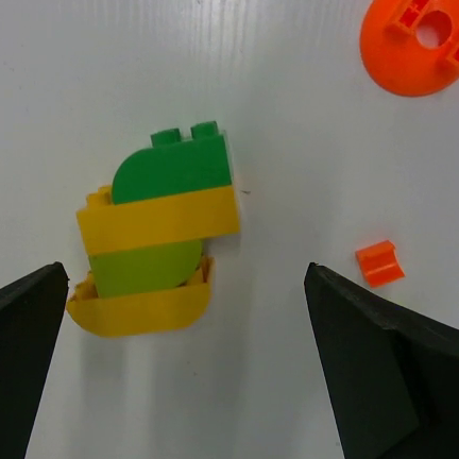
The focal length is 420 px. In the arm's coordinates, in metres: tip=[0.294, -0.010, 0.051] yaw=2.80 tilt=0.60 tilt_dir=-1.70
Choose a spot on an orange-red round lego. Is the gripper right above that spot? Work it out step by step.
Orange-red round lego: pixel (437, 1)
Where the gripper would land: (193, 258)
Gap right in the image ≈ 0.088 m
Gap up in the image ≈ 0.095 m
Image right, in the arm's axes = (cos(yaw), sin(yaw)) = (cos(2.80), sin(2.80)) = (-0.942, 0.335)
Image up, in the arm's axes = (-sin(yaw), cos(yaw)) = (-0.335, -0.942)
Move = gap right × image right + gap up × image up = 0.088 × (-0.942, 0.335) + 0.095 × (-0.335, -0.942) = (-0.115, -0.060) m
Goal = tip + move = (0.294, -0.010) + (-0.115, -0.060) = (0.179, -0.070) m
Length of the move = √((-0.115)² + (-0.060)²) = 0.130 m
Lined up (within 0.02 m)? 0.130 ≥ 0.02, so no
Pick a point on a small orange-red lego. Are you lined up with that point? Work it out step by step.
Small orange-red lego: pixel (377, 261)
Where the gripper would land: (193, 258)
Gap right in the image ≈ 0.080 m
Gap up in the image ≈ -0.010 m
Image right, in the arm's axes = (cos(yaw), sin(yaw)) = (cos(2.80), sin(2.80)) = (-0.942, 0.335)
Image up, in the arm's axes = (-sin(yaw), cos(yaw)) = (-0.335, -0.942)
Move = gap right × image right + gap up × image up = 0.080 × (-0.942, 0.335) + (-0.010) × (-0.335, -0.942) = (-0.072, 0.036) m
Goal = tip + move = (0.294, -0.010) + (-0.072, 0.036) = (0.222, 0.026) m
Length of the move = √((-0.072)² + 0.036²) = 0.080 m
Lined up (within 0.02 m)? 0.080 ≥ 0.02, so no
